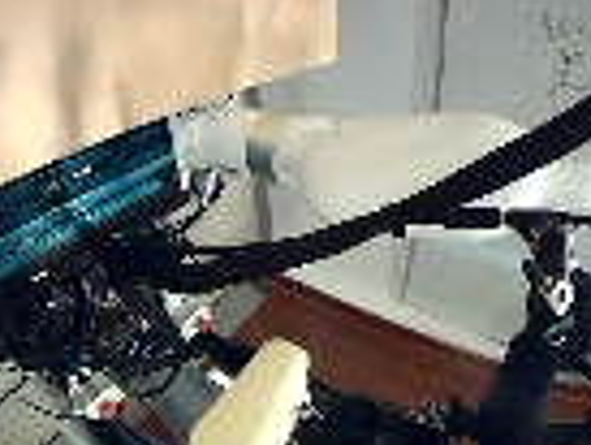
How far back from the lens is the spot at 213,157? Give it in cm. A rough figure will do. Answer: Roughly 42 centimeters
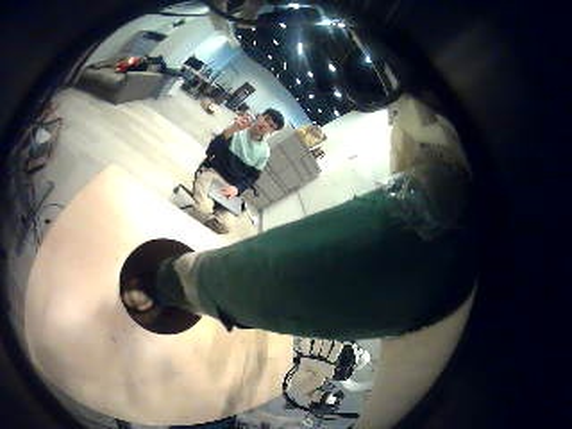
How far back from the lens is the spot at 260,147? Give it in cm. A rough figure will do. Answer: Roughly 95 centimeters
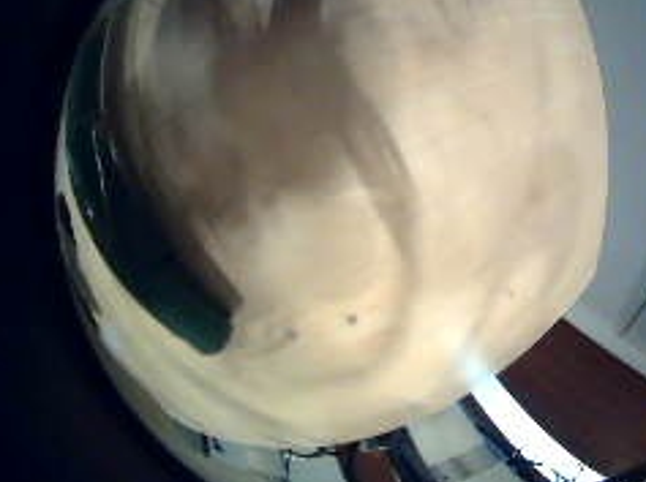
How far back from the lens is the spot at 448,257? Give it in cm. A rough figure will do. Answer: Roughly 9 centimeters
